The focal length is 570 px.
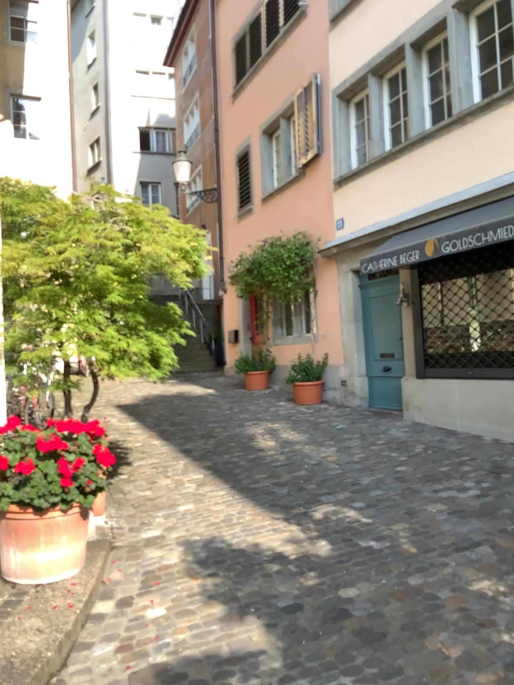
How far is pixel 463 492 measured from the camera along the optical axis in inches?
171

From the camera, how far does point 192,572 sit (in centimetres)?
321

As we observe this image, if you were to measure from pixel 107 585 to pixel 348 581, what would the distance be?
4.27 feet

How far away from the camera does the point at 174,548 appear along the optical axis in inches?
140

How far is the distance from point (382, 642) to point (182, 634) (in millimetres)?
894

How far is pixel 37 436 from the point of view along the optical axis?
2947mm

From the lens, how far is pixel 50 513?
2.94 metres

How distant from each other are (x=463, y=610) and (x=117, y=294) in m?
2.59

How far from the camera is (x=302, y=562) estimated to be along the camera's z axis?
329cm

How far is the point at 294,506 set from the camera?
4289mm

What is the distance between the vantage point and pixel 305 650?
240 centimetres

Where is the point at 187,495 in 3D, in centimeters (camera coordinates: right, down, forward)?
(-58, 127, 467)

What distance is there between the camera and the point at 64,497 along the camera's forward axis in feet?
9.59

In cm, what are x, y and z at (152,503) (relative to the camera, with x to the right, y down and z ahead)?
(-83, 128, 447)

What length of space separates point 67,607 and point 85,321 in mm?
1641

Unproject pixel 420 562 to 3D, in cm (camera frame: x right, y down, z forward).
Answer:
(91, 124, 318)
